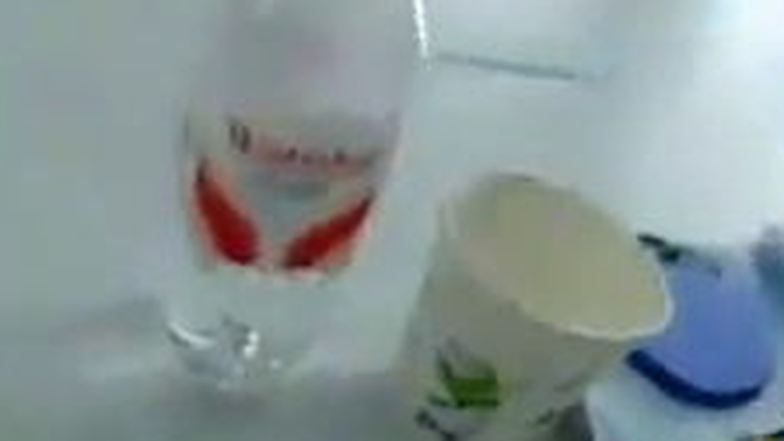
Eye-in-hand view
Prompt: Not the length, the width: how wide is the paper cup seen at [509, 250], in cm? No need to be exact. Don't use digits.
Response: nine centimetres

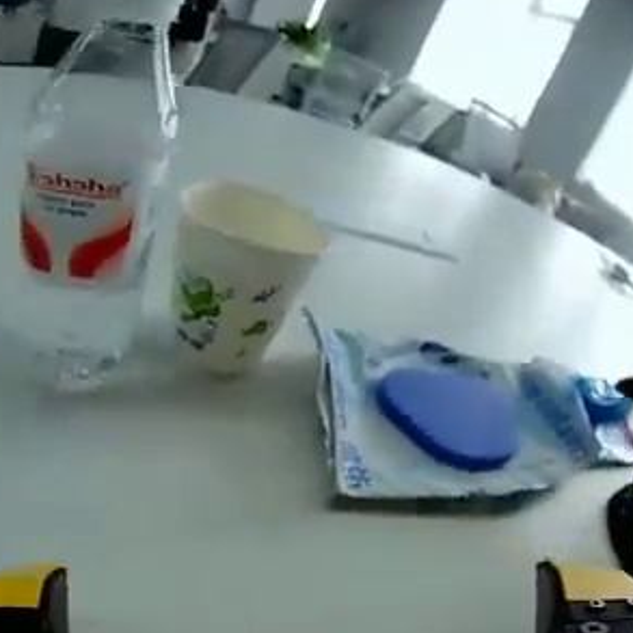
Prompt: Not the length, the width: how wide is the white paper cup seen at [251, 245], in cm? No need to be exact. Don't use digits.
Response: six centimetres

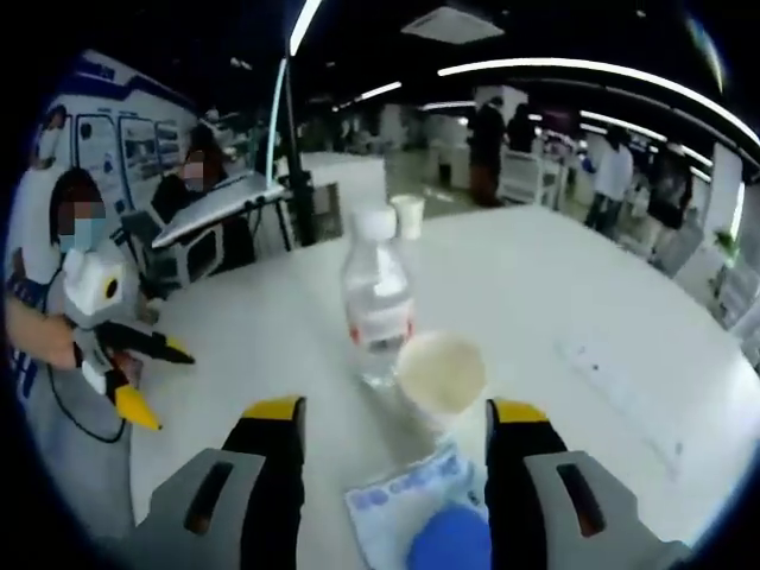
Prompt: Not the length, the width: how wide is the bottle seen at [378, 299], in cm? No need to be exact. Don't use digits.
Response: five centimetres

